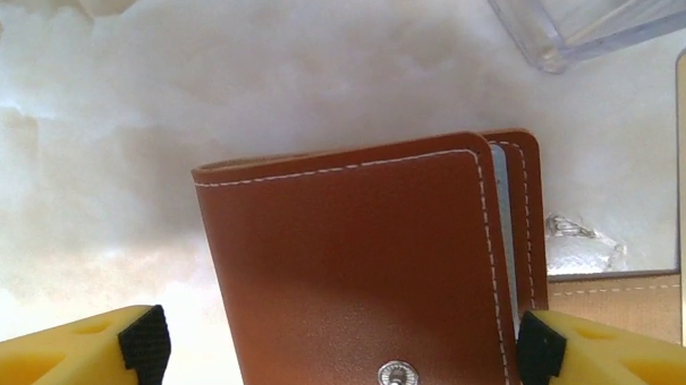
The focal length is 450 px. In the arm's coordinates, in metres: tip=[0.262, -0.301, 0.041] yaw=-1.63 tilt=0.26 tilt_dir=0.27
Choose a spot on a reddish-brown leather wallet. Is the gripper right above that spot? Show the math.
Reddish-brown leather wallet: pixel (362, 259)
Spot straight below the gripper: (345, 306)
Offset right in the picture ≈ 0.003 m
Offset up in the picture ≈ 0.011 m
Picture right, in the arm's axes = (cos(yaw), sin(yaw)) = (cos(-1.63), sin(-1.63)) = (-0.059, -0.998)
Picture up, in the arm's axes = (-sin(yaw), cos(yaw)) = (0.998, -0.059)
Move = offset right × picture right + offset up × picture up = 0.003 × (-0.059, -0.998) + 0.011 × (0.998, -0.059) = (0.011, -0.004) m
Goal = tip + move = (0.262, -0.301) + (0.011, -0.004) = (0.273, -0.305) m
Distance to move = √(0.011² + (-0.004)²) = 0.012 m
Lined up (within 0.02 m)? 0.012 < 0.02, so yes
